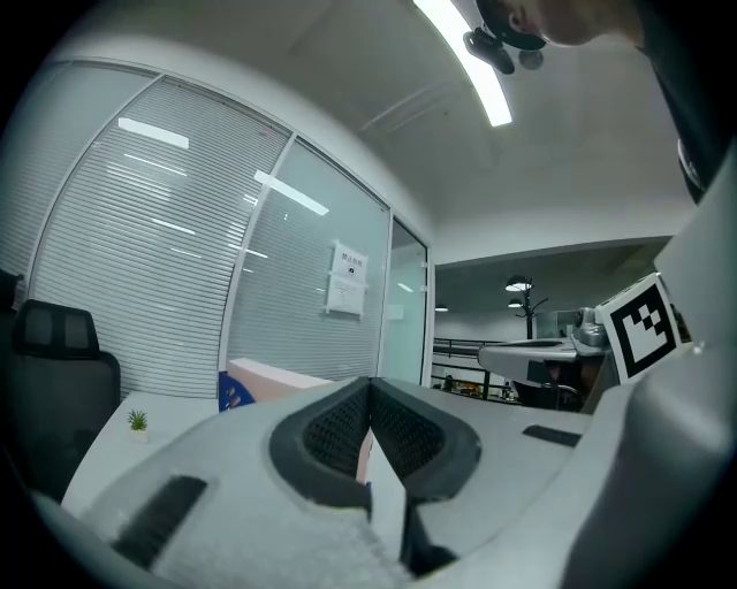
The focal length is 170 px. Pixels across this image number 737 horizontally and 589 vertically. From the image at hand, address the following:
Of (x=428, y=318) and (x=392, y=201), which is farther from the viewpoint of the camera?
(x=428, y=318)

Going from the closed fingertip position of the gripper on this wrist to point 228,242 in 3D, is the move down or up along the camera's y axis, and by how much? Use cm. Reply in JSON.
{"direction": "up", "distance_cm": 31.4}

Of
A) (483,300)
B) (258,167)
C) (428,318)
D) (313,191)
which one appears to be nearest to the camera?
(258,167)

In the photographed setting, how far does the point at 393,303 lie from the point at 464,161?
2.855 metres

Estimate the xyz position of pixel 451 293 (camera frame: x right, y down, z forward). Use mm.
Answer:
(2727, 140, 5465)

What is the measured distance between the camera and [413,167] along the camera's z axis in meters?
2.787

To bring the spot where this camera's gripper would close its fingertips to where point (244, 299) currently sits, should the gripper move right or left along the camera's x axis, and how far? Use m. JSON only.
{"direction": "left", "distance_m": 0.692}

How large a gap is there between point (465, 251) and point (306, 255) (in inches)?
100.05

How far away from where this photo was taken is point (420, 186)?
9.498 ft

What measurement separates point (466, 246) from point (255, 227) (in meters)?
2.920

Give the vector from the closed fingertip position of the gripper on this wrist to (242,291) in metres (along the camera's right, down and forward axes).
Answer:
(-0.704, -0.043, 0.722)

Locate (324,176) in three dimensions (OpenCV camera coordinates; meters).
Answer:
(-0.395, -0.986, 1.335)

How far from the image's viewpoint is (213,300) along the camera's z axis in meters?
0.712

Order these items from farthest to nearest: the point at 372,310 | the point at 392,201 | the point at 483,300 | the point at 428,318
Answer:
the point at 483,300
the point at 428,318
the point at 392,201
the point at 372,310

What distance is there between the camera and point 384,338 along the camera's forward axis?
165.5cm

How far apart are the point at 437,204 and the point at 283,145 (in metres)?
3.064

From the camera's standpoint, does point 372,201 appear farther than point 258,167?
Yes

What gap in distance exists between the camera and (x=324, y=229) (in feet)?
4.238

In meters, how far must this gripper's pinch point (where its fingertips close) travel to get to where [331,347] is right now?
1.215

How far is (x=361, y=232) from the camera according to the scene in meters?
1.602

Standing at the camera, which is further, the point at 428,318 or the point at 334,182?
the point at 428,318

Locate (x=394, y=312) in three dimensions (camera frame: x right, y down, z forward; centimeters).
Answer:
(28.7, 26.3, 200.0)

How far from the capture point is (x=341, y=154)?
59.72 inches

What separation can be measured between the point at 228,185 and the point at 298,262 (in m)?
0.662

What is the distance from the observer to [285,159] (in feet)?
3.487

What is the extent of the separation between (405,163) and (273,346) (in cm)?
324.9

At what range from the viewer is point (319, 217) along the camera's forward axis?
127.1 centimetres
